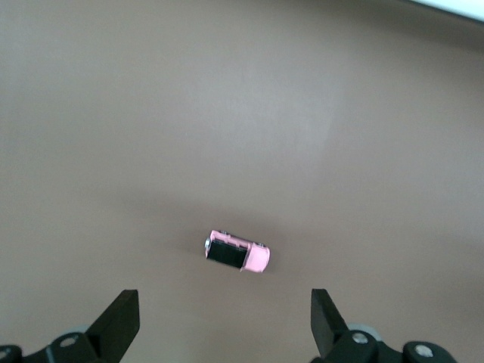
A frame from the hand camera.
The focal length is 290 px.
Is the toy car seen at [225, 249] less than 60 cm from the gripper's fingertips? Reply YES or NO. YES.
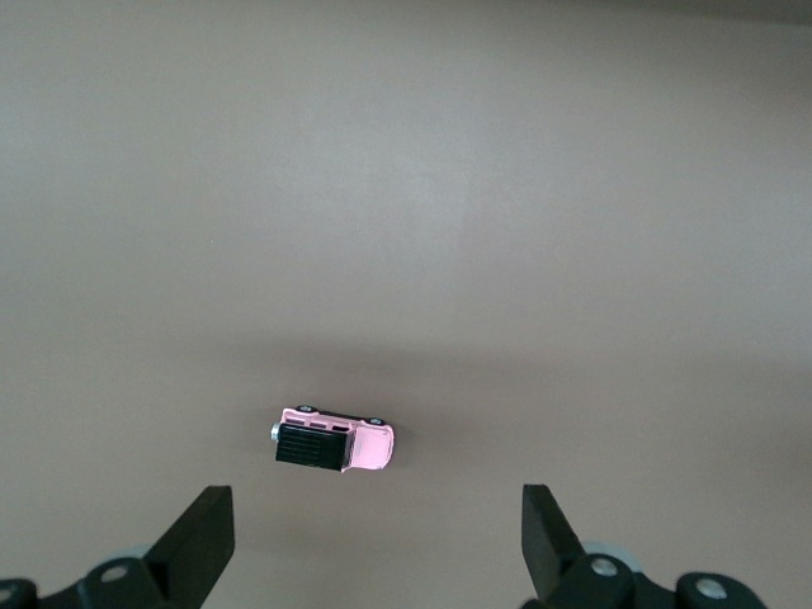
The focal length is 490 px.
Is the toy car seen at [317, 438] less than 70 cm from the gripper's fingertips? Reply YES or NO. YES.
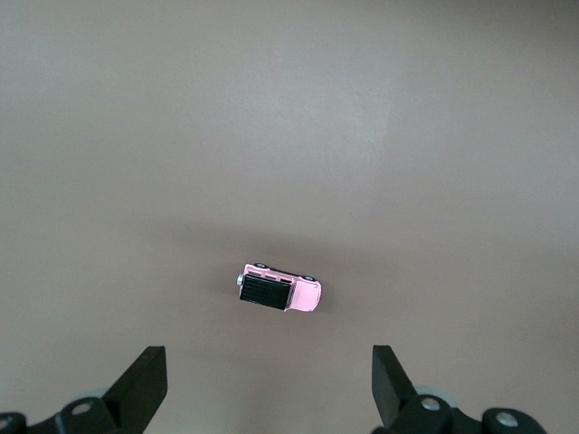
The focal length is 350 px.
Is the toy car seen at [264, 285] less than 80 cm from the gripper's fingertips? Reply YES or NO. YES.
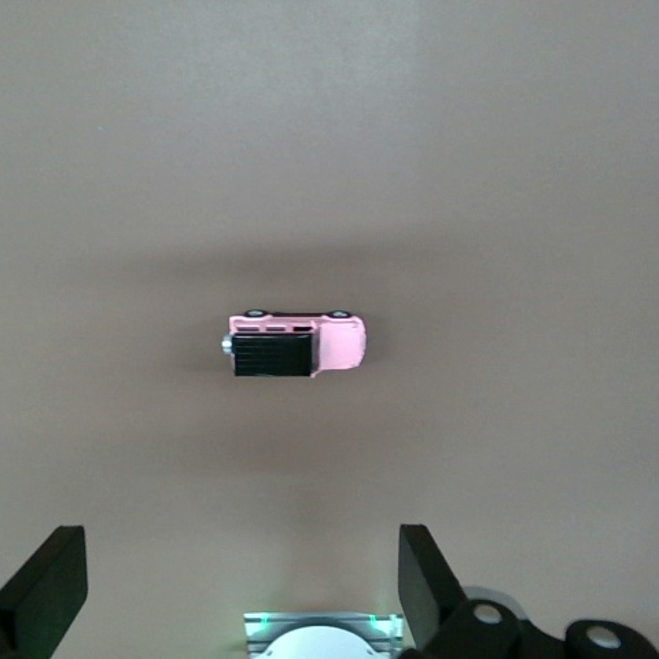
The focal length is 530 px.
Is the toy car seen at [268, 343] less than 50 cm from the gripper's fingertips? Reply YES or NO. YES.
